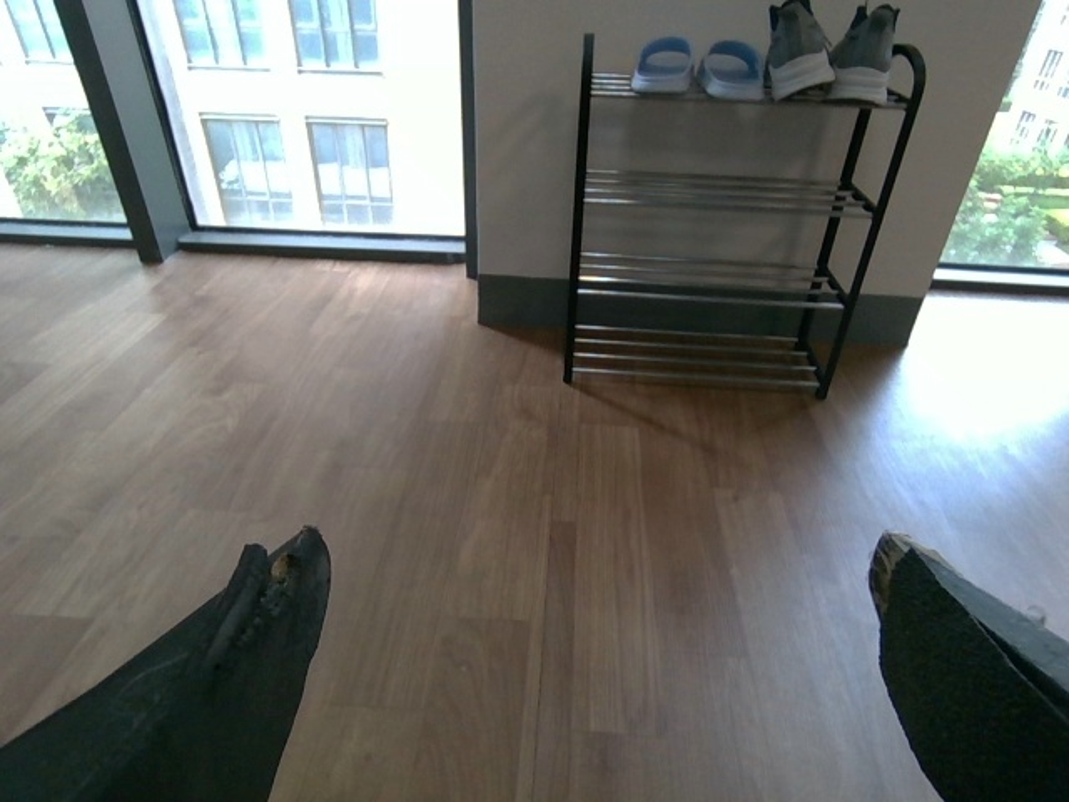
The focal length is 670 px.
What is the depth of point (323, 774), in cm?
60.4
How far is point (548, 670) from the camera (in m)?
0.70
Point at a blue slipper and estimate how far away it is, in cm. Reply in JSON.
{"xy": [665, 62], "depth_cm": 96.7}
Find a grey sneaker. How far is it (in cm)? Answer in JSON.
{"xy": [799, 65], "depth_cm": 87.4}
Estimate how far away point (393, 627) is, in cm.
74.0
